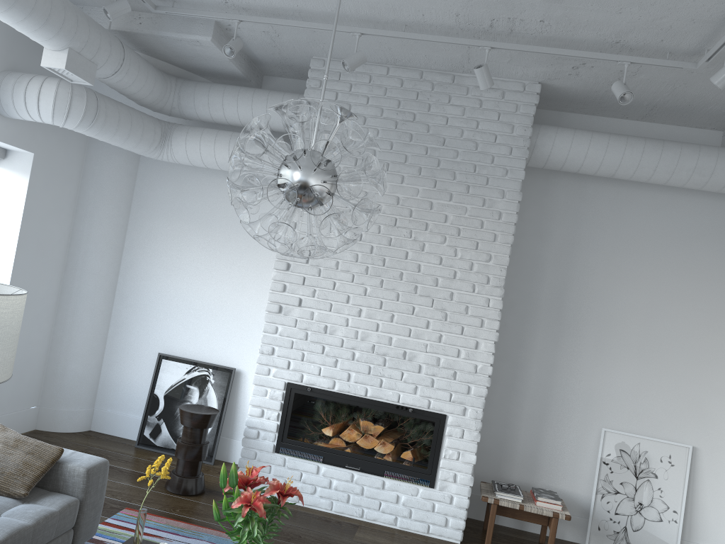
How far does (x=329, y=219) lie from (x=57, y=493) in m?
2.03

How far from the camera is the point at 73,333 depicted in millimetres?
5190

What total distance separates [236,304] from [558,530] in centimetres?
308

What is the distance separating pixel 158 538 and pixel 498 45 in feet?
11.3

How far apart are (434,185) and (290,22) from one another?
144 centimetres

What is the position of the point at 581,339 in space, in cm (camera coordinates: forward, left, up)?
(478, -167, -52)

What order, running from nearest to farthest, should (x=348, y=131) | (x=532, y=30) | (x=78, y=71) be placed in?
(x=348, y=131)
(x=532, y=30)
(x=78, y=71)

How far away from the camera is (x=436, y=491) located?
170 inches

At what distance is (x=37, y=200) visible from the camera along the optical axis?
4.73m

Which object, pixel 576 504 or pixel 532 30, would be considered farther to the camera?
pixel 576 504

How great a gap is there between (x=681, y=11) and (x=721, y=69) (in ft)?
1.15

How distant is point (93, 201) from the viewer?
5200mm

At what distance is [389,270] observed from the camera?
4449 millimetres

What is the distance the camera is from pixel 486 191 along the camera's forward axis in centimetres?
436

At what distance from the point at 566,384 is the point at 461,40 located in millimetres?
2652

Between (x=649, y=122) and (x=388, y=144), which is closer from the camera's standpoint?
(x=388, y=144)

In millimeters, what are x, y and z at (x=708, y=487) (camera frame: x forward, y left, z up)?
(4594, -2531, -1577)

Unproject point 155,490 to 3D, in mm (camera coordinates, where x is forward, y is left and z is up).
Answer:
(4287, 1414, -1491)

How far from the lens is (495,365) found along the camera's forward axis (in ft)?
16.0

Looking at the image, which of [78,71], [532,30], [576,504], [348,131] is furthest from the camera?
[576,504]

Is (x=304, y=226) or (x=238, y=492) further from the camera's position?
(x=304, y=226)

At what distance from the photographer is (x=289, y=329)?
4.54 m

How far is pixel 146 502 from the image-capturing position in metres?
4.06
